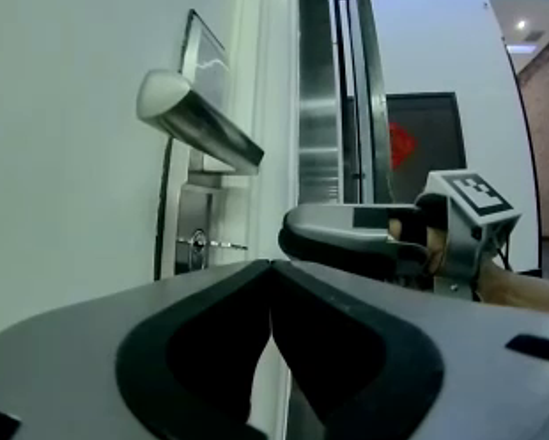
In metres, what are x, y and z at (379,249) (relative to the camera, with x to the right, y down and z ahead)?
(0.073, 0.023, 0.188)

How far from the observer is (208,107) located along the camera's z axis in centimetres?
9.6

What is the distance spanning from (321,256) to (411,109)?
13.768 ft

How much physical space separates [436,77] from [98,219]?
4361 millimetres

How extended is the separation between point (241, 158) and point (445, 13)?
15.185 feet

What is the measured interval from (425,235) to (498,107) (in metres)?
4.587

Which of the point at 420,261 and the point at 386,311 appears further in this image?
the point at 420,261

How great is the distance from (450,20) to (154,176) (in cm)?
465.7

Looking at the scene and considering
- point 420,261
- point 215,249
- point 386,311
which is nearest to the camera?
point 386,311

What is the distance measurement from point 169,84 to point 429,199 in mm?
192

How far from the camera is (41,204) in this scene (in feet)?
0.327

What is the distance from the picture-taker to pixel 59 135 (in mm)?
101

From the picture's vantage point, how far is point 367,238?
0.613ft

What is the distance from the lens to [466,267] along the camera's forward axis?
0.163 metres

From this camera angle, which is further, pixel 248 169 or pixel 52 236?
pixel 248 169

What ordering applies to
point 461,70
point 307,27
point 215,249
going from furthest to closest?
point 461,70
point 307,27
point 215,249

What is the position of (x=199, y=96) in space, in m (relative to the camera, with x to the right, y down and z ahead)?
(-0.028, -0.044, 0.087)

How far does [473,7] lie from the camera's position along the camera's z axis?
2.625m

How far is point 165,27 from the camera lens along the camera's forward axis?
15.1 centimetres

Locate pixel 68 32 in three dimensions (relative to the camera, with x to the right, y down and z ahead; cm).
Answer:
(-10.3, -8.4, 8.7)

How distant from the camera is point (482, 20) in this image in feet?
8.768

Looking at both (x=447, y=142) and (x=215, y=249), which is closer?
(x=215, y=249)

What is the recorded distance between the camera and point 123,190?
0.148m
